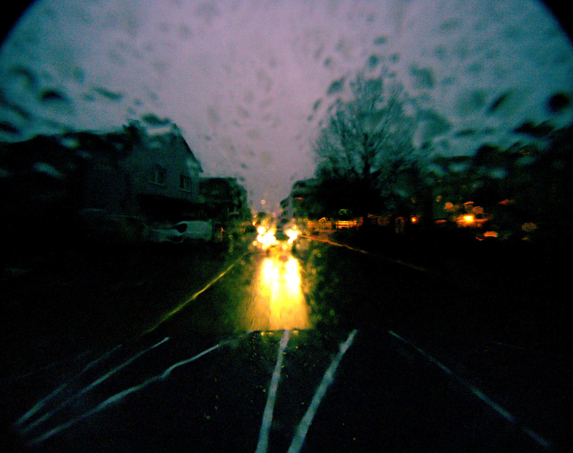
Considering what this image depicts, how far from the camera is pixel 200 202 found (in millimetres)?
19060

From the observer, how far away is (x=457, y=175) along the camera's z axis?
31396 millimetres

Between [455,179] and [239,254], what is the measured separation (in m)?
36.3

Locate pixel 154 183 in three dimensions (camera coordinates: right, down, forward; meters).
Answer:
(-9.12, -3.09, 13.81)

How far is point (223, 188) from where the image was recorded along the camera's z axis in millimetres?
29595

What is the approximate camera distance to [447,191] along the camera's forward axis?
32.5 metres

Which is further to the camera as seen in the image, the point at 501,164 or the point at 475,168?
the point at 475,168

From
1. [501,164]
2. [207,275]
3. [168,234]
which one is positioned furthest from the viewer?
[501,164]

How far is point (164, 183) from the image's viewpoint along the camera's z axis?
14.6 metres

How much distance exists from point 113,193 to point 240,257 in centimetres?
915

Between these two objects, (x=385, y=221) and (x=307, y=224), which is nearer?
(x=385, y=221)

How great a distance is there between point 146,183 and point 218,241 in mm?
5949

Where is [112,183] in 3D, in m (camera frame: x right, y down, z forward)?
(-10.67, -2.75, 12.27)

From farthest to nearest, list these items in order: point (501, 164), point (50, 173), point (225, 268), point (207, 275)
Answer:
point (501, 164)
point (50, 173)
point (225, 268)
point (207, 275)

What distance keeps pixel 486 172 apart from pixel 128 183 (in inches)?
1592

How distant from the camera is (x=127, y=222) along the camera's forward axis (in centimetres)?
970

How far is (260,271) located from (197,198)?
13655 millimetres

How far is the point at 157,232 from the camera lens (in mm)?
9684

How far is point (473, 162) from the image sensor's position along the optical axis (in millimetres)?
30871

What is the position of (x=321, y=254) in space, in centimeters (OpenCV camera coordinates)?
(191, 140, 1117)

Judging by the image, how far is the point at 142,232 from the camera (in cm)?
947

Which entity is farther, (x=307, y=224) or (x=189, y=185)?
(x=307, y=224)

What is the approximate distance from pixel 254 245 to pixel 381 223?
35.2 ft
